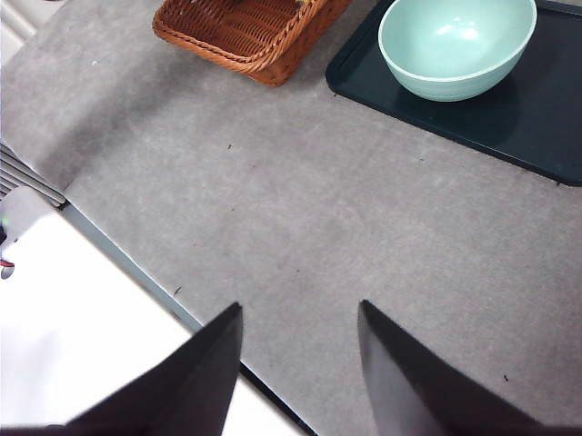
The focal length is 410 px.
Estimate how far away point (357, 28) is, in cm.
44.4
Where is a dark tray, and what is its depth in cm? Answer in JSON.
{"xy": [524, 122], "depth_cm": 33.8}
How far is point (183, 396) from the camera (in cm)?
7.6
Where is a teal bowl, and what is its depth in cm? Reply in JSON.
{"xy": [447, 49], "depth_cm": 39.0}
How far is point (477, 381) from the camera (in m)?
0.275
